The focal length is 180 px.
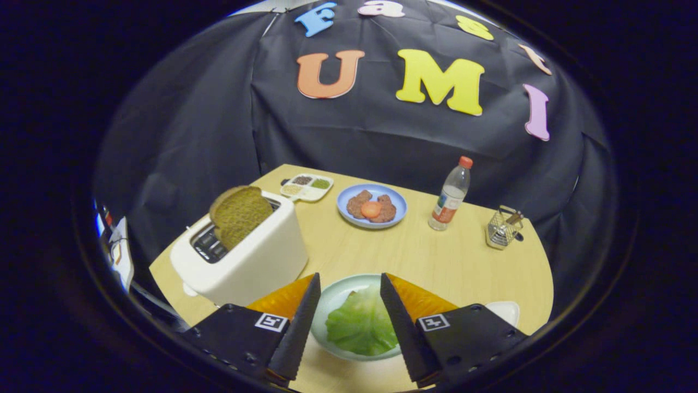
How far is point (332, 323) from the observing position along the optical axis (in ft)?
0.66

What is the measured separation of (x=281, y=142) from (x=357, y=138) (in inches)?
15.36

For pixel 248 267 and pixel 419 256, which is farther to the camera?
pixel 419 256

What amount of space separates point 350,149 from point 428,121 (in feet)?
1.20

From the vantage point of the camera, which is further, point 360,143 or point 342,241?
point 360,143

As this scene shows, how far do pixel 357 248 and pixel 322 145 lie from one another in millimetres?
578

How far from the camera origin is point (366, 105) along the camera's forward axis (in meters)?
0.62

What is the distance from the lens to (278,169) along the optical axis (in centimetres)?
73.0

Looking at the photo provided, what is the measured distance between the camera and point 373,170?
0.77 meters

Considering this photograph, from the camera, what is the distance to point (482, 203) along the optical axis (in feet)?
2.23

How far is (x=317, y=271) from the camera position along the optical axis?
1.056 ft

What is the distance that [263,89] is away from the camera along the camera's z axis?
0.62 metres

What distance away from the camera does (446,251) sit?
38.0cm

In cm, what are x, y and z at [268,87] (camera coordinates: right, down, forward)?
(-43.0, -65.2, 61.3)

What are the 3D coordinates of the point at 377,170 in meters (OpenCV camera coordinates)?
(0.104, -0.152, 0.768)

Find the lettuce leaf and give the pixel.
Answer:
(361, 326)

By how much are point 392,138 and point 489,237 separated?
559 millimetres

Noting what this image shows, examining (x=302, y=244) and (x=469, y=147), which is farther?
(x=469, y=147)
